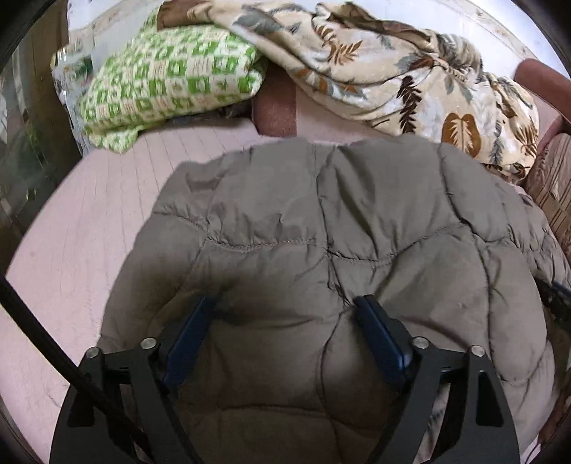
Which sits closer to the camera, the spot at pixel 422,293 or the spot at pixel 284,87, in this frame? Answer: The spot at pixel 422,293 is in front.
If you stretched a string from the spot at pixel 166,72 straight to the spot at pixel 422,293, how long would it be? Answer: I get 18.3 inches.
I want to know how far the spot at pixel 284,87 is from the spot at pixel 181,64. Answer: Close to 8.1 inches.
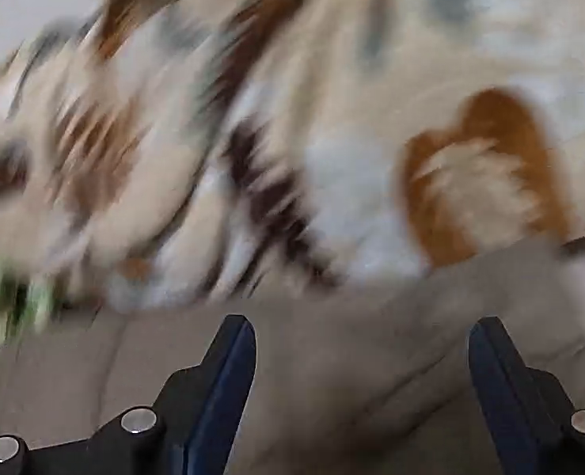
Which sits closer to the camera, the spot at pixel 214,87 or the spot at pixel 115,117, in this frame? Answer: The spot at pixel 214,87 is in front.
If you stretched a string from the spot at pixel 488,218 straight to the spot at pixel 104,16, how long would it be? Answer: I get 17.7 inches.
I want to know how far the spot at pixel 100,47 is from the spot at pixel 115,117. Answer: Close to 4.1 inches.
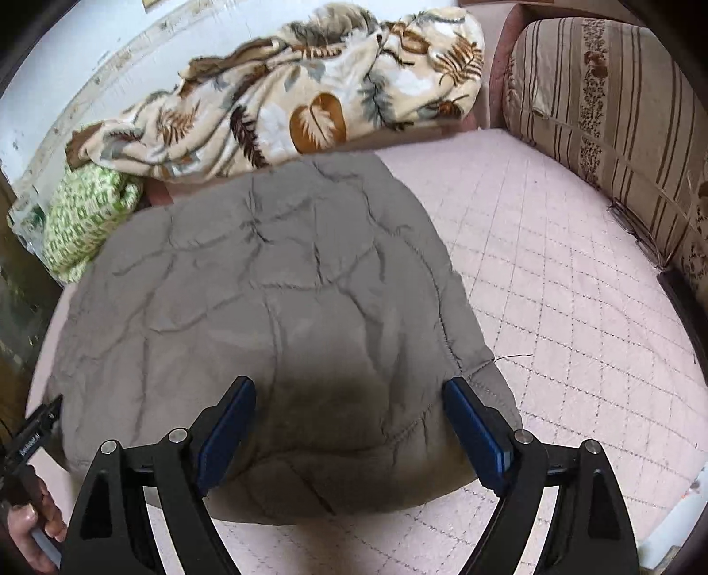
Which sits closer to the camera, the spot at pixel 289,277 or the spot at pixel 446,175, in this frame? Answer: The spot at pixel 289,277 is in front.
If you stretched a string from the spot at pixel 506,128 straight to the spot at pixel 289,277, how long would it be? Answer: I get 24.9 inches.
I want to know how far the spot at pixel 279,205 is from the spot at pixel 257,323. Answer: Close to 4.6 inches.
